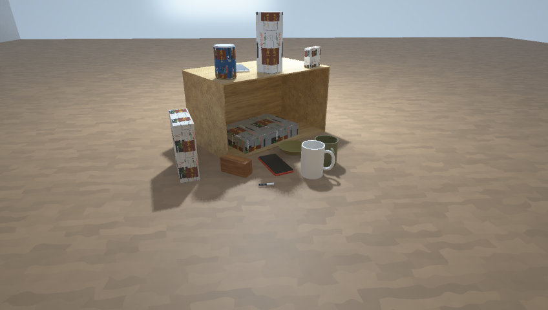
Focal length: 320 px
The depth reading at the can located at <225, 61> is 1077 millimeters.
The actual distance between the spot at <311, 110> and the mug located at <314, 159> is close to 505 millimeters.
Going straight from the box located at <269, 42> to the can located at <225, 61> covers 189 millimeters.
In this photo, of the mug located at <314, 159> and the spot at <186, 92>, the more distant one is the spot at <186, 92>.
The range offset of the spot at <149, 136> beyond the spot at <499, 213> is 506 millimeters.
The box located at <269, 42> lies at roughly 1153 millimeters from the camera.
